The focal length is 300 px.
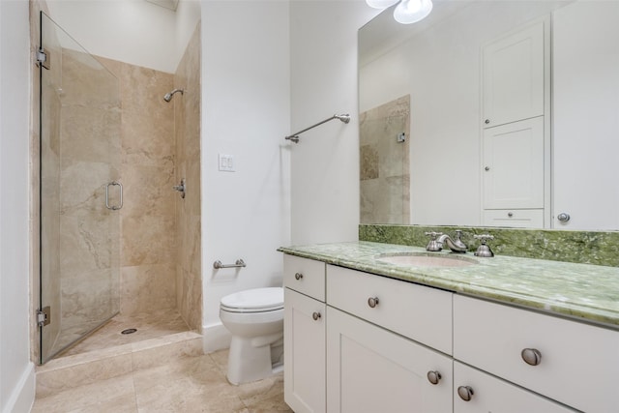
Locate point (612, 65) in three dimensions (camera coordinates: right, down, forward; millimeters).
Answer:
(871, -406, 868)

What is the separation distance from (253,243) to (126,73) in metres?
1.85

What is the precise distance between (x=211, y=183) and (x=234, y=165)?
21cm

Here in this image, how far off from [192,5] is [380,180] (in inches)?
73.8

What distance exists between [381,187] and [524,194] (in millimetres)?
661

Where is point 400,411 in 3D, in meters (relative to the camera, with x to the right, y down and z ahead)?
(0.24, 0.55, 0.81)

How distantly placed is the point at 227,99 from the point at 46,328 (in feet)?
5.66

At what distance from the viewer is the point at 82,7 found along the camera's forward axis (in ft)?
7.89

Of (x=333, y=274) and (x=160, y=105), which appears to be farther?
(x=160, y=105)

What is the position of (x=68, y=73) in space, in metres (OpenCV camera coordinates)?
(-1.61, -0.88, 2.01)

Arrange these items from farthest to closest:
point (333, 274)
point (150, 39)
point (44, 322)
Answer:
point (150, 39), point (44, 322), point (333, 274)

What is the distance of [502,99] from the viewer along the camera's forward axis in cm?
111

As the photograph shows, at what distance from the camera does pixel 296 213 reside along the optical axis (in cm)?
231

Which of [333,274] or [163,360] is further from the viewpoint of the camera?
[163,360]

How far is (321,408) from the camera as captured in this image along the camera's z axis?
1.10 metres

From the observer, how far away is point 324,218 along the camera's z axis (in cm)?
202

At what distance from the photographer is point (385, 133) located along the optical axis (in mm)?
1581

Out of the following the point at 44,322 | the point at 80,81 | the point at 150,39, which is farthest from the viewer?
the point at 150,39

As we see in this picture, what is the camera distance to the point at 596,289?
23.4 inches

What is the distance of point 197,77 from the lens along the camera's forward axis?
2062 millimetres

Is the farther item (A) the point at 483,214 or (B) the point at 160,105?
(B) the point at 160,105

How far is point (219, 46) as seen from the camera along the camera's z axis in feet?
6.73

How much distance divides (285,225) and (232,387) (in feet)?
3.68
